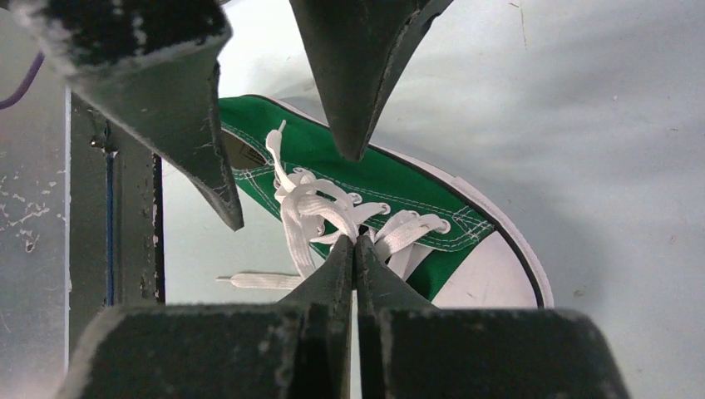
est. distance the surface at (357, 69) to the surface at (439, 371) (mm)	123
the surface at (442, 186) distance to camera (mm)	207
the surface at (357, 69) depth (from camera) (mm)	135
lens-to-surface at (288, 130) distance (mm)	232
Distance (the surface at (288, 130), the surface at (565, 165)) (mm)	170
